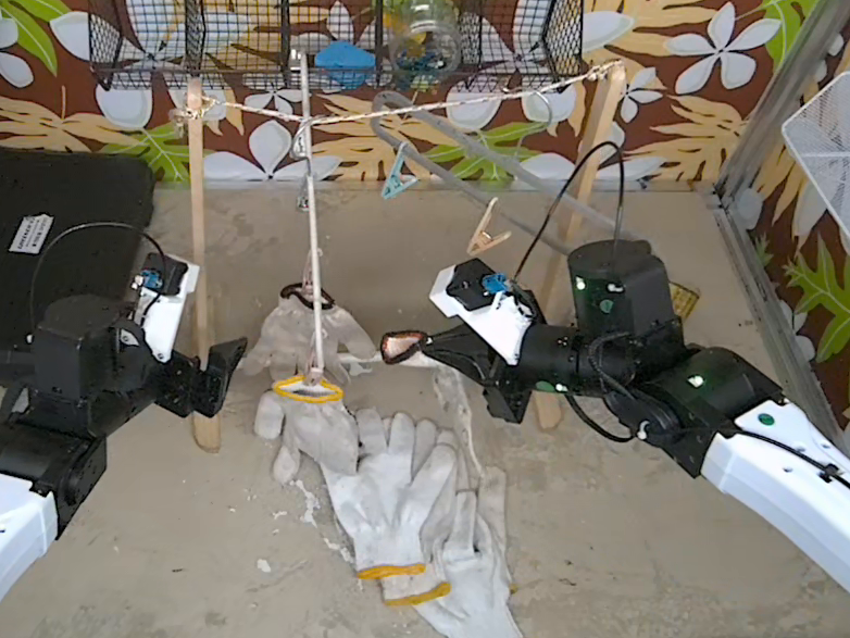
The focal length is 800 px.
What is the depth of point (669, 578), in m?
0.863
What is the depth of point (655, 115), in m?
1.165
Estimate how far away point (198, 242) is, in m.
0.807
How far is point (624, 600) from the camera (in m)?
0.850
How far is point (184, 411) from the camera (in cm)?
73.0
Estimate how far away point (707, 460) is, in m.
0.538
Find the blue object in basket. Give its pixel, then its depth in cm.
(341, 62), 95.9 cm
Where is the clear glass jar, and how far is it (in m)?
(428, 48), 0.995 m
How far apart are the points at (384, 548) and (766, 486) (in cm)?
44.3
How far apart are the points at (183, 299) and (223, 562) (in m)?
0.343
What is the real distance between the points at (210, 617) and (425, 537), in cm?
24.4
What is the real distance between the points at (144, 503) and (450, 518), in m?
0.346
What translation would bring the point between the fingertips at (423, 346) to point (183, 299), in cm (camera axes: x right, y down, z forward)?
-21.9, -4.6, -4.0
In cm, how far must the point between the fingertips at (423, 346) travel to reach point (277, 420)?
23.5
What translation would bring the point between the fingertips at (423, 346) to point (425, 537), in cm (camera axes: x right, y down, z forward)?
1.9, 21.9, 11.5
